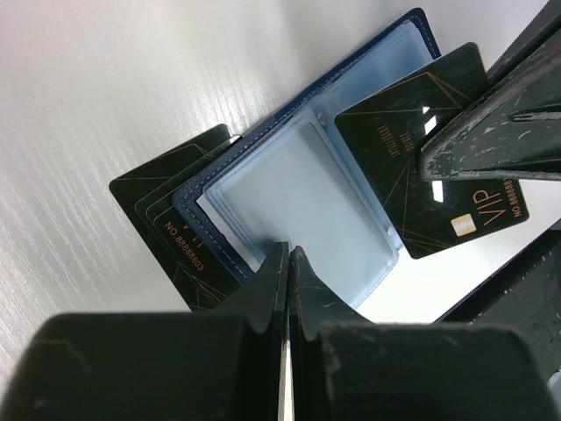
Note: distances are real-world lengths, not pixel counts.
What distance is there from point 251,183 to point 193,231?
0.102ft

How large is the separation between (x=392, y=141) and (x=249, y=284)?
0.084 m

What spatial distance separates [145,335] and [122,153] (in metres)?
0.113

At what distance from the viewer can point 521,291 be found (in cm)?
27.4

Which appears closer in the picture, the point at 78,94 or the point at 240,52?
the point at 78,94

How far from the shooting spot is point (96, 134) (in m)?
0.124

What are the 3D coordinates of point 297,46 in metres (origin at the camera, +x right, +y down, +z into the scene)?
(0.006, -0.076, 0.157)

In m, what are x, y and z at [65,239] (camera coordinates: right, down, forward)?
(-0.080, 0.010, 0.124)

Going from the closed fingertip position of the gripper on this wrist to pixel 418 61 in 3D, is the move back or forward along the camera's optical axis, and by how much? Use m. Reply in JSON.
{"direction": "forward", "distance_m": 0.023}

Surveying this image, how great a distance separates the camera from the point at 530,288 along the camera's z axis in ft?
0.917

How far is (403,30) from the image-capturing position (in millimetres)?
170

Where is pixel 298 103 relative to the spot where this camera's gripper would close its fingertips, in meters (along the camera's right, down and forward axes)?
(0.005, -0.069, 0.009)

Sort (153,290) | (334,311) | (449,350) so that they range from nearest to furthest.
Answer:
(449,350), (334,311), (153,290)

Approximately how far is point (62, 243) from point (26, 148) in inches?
1.37

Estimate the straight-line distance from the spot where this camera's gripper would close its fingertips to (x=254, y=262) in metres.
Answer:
0.015

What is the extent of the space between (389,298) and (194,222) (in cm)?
13.1

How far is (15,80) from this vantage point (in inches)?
4.39

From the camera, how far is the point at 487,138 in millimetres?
124

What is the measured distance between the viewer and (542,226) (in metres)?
0.283

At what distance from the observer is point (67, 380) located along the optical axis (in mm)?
30

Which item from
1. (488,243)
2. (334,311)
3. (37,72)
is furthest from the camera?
(488,243)

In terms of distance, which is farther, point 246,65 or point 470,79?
point 246,65

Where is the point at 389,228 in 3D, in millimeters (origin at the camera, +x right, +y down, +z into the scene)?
(54, 9, 177)

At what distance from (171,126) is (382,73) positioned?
0.339 feet

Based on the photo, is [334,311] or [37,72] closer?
[334,311]

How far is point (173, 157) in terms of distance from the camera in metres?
0.137

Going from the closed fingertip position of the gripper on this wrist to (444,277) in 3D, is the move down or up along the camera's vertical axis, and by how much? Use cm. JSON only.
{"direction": "down", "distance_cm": 2.6}
